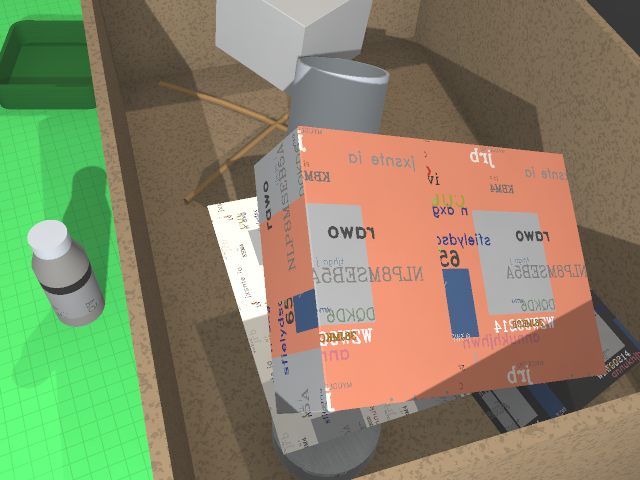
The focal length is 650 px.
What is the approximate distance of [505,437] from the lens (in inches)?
12.18

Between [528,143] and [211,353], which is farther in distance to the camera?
[528,143]

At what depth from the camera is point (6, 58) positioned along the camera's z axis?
0.766 metres

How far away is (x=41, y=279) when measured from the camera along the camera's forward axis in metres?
0.526

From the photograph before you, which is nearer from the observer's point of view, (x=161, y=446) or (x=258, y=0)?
(x=161, y=446)

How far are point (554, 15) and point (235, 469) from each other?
469 mm

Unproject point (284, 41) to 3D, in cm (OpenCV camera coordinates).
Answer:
(-3.1, -17.3, 56.7)

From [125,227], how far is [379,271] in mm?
148

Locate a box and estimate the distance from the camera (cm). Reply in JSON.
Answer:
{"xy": [418, 270], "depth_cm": 37.7}

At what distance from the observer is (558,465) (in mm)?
366

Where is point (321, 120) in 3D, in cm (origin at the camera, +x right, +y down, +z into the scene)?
(0.1, -9.8, 53.4)

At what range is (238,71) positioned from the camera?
0.804 metres

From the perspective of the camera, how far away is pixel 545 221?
0.439 m

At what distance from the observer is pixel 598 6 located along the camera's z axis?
1.034 metres

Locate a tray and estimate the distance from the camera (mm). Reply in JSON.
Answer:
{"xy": [46, 64], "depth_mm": 795}

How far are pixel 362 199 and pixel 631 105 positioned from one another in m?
0.268

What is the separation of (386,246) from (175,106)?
0.468 m

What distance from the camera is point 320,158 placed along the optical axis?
1.193 ft
